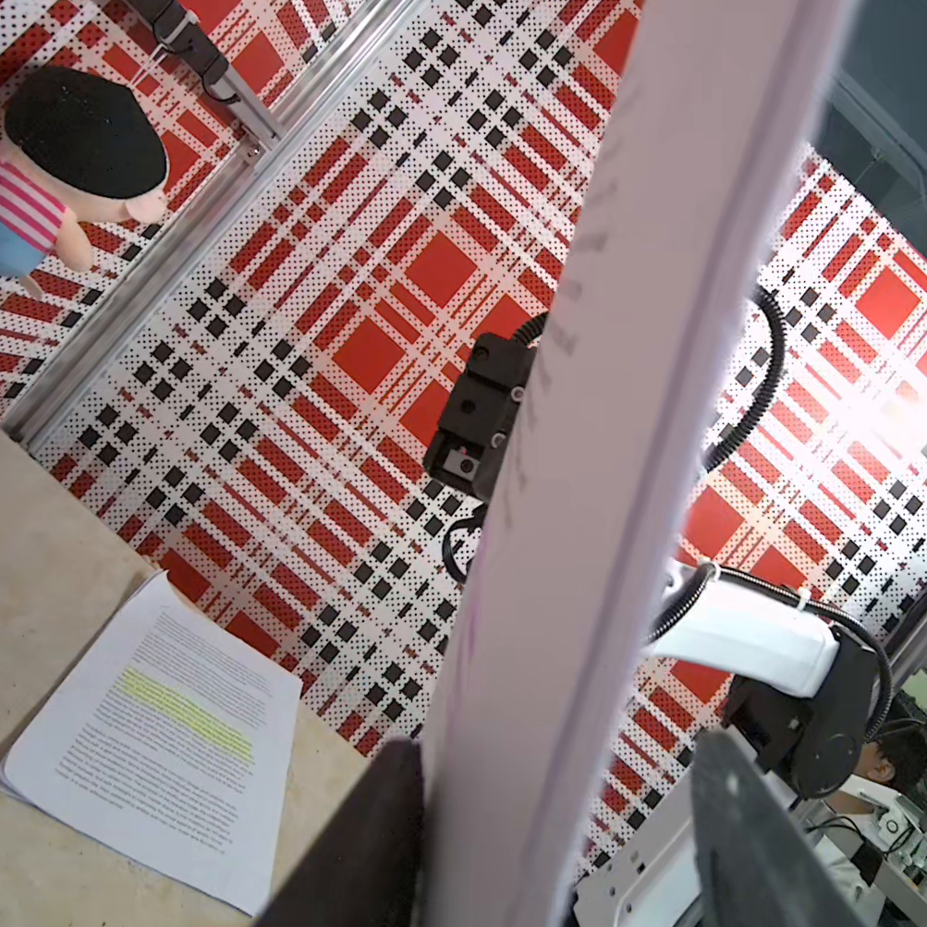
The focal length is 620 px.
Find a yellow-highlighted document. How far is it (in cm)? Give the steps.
Position in the image: (152, 753)
Edges: (69, 674), (283, 789)
Size in the image = √((283 - 69)² + (789 - 674)²) = 243 px
Actual size ≈ 21.2 cm
Distance from the camera = focal length × actual size / size in the image = 620 × 21.2 / 243 = 54.1 cm
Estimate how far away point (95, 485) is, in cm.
79.8
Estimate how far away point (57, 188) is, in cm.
49.2
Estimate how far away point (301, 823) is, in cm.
58.8
